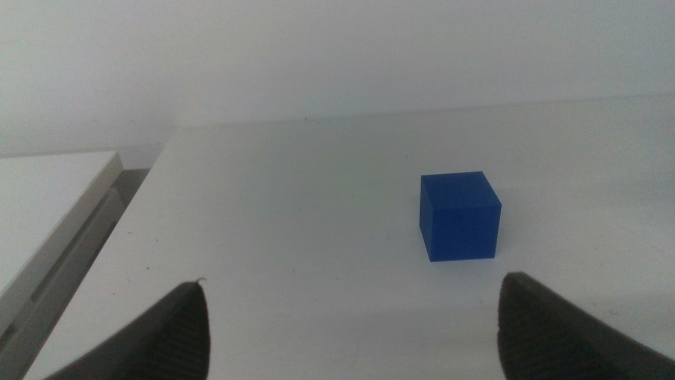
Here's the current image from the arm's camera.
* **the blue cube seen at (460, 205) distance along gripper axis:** 0.22 meters
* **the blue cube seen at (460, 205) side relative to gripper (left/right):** right
